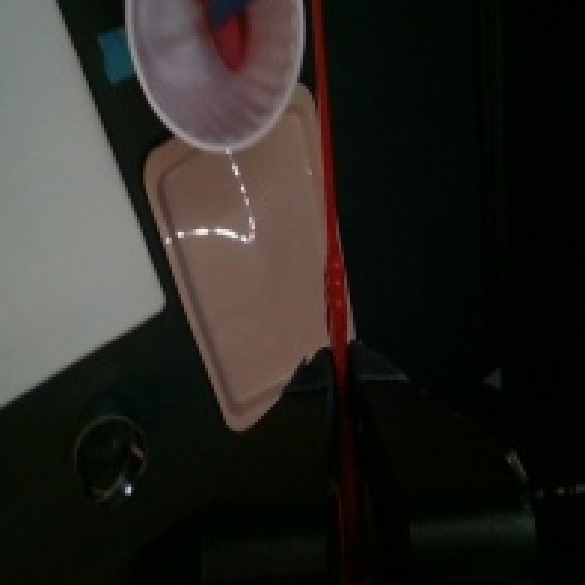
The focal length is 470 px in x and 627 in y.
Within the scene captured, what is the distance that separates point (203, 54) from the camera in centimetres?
32.3

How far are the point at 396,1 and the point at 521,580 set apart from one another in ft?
1.39

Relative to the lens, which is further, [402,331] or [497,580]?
[402,331]

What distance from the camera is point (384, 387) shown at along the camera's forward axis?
106 mm

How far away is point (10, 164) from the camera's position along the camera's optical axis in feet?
1.08

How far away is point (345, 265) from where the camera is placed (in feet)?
1.54

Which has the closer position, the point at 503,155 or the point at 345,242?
the point at 345,242

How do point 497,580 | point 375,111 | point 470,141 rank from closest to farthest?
1. point 497,580
2. point 375,111
3. point 470,141

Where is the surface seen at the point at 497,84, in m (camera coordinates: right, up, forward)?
(0.216, 0.164, 0.482)

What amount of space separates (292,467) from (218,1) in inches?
10.38

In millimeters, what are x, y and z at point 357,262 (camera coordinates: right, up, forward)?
(67, 23, 476)

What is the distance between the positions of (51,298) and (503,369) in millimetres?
519

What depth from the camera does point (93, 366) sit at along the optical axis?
1.280ft

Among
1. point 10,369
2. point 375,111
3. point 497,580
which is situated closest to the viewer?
point 497,580

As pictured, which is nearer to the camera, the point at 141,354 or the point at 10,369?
the point at 10,369

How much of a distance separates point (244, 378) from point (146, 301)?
0.369ft

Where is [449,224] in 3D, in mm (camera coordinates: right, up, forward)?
(177, 57, 515)

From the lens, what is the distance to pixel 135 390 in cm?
41.0

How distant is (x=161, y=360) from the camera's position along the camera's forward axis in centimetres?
41.3

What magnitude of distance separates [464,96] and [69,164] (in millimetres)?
374

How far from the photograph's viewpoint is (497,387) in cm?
60.3

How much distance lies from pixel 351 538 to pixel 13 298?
1.101 ft

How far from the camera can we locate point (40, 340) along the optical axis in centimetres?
36.7
